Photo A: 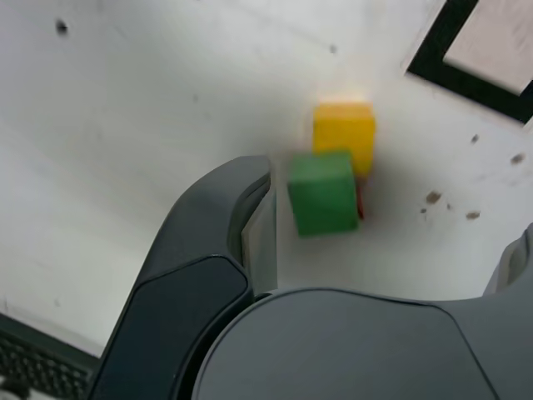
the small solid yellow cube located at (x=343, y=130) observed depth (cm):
23.0
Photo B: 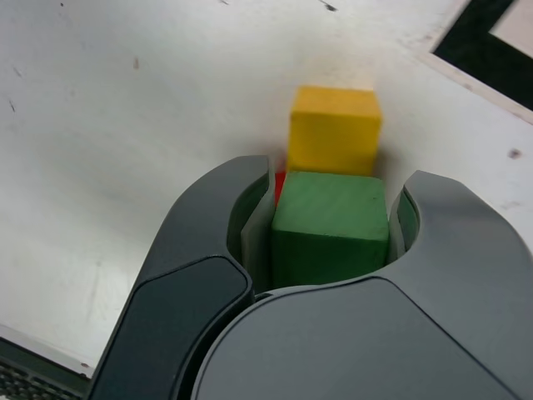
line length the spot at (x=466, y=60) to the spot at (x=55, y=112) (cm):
23.1
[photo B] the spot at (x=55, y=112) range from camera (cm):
20.1
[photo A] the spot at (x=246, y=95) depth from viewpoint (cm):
24.9
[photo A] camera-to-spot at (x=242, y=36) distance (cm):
22.8
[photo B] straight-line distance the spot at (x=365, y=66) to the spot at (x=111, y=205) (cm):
19.4
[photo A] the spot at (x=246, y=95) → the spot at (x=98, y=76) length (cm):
12.0
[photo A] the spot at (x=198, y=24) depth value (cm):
22.8
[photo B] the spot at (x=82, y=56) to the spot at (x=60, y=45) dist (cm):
1.3
